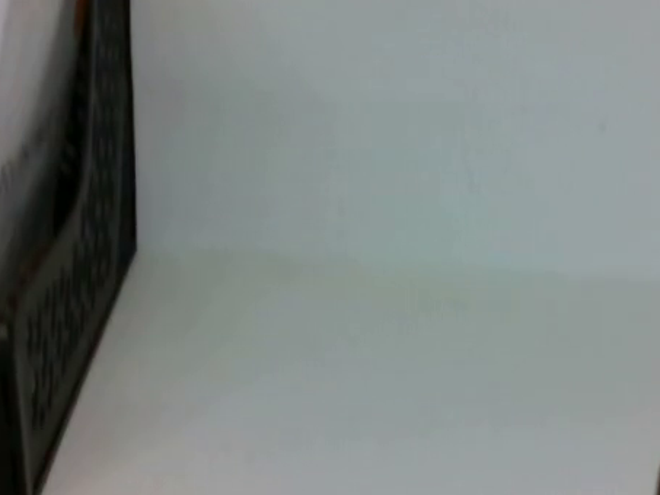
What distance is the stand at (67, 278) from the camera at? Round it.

That's 42 cm.

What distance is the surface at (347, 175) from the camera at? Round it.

That's 60 cm.

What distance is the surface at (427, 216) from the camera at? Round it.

That's 61 cm.

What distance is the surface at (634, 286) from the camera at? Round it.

That's 62 cm.

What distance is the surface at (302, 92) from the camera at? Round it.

That's 58 cm.

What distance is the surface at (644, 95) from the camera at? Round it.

That's 58 cm.

